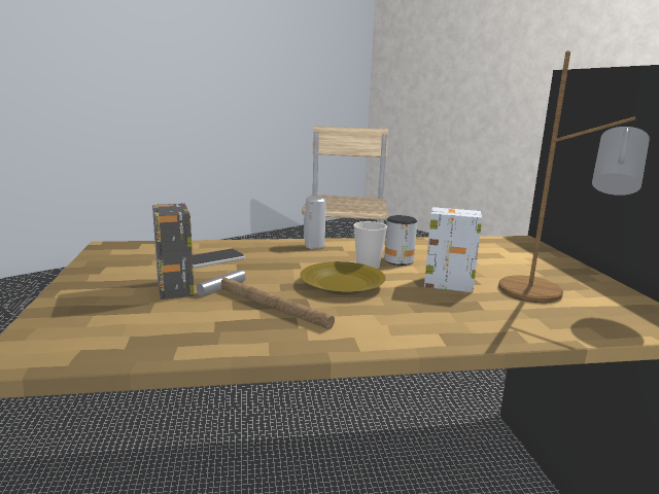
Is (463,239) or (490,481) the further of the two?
(490,481)

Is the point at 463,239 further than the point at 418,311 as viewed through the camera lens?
Yes

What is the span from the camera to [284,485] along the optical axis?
55.53 inches

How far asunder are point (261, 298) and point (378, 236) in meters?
0.34

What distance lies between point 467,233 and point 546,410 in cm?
74.2

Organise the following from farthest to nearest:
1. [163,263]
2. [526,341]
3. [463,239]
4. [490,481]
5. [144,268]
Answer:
[490,481] > [144,268] > [463,239] > [163,263] > [526,341]

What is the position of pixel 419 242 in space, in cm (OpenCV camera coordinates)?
(25.4, -1.3, 144.1)

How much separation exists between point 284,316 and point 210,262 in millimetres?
331

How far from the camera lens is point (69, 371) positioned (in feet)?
2.44

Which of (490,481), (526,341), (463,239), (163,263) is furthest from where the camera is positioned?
(490,481)

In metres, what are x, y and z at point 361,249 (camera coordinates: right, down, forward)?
(0.076, 0.006, 1.190)

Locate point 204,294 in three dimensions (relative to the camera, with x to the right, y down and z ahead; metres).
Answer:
(-0.250, 0.095, 1.018)

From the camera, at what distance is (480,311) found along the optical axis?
3.269 ft

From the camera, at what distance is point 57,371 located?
741mm

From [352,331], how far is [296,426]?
0.89 meters

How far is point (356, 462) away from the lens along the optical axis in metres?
1.51

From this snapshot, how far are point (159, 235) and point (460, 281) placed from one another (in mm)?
621

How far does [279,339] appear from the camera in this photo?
85.8 centimetres

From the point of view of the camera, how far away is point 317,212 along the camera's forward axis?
1308 mm

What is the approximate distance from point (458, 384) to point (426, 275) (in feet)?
3.24

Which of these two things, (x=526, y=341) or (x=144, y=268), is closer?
(x=526, y=341)

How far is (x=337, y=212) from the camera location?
101.40 inches

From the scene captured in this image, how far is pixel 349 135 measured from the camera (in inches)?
112.10
